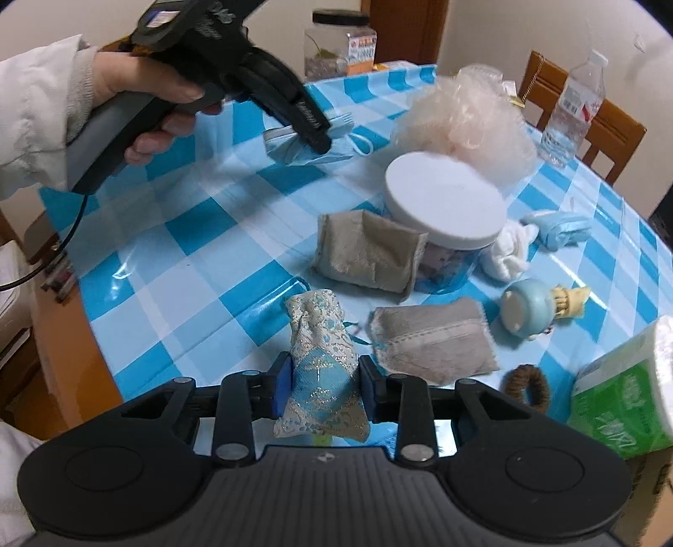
Q1. Straight-line distance, the spot at pixel x=272, y=33 to the spot at pixel x=313, y=241? I need it in meters.
A1. About 1.143m.

Q2. which is deeper the spot at pixel x=524, y=181 or the spot at pixel x=140, y=261
A2. The spot at pixel x=524, y=181.

Q3. Can you estimate how far the spot at pixel x=379, y=81 is from the spot at pixel x=524, y=181? I need it in meters.
A3. About 0.303m.

Q4. What depth does the camera see the spot at pixel x=342, y=164 at? I need it in meters.
A4. About 0.334m.

Q5. distance camera the spot at pixel x=379, y=81
I need it in meters.
A5. About 0.461m.

Q6. what depth is the spot at pixel x=272, y=33 at
I need it in meters.
A6. About 0.889m.

Q7. What is the distance between the spot at pixel x=459, y=329 and the spot at pixel x=342, y=164, measured point to point? I need it in meters.
A7. About 0.224m.

